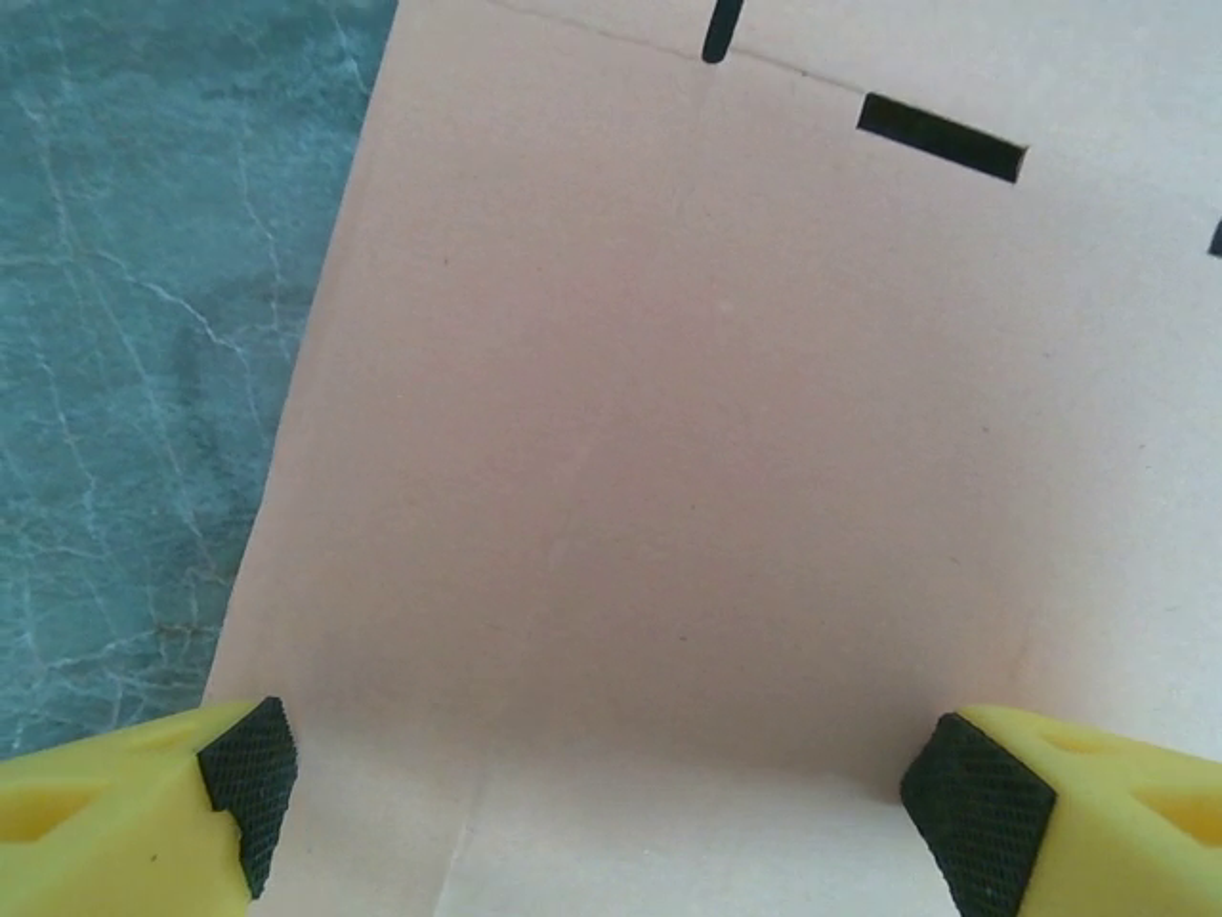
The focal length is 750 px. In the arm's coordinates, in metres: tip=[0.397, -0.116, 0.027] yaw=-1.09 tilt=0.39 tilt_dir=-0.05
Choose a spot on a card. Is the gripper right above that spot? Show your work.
Card: at (669, 421)
Spot straight below the gripper: (606, 727)
Offset right in the picture ≈ 0.009 m
Offset up in the picture ≈ 0.038 m
Picture right, in the arm's axes = (cos(yaw), sin(yaw)) = (cos(-1.09), sin(-1.09)) = (0.462, -0.887)
Picture up, in the arm's axes = (-sin(yaw), cos(yaw)) = (0.887, 0.462)
Move = offset right × picture right + offset up × picture up = 0.009 × (0.462, -0.887) + 0.038 × (0.887, 0.462) = (0.038, 0.010) m
Target = tip + move = (0.397, -0.116) + (0.038, 0.010) = (0.435, -0.106) m
Distance to move = √(0.038² + 0.010²) = 0.039 m
Lined up (within 0.02 m)? 0.039 ≥ 0.02, so no
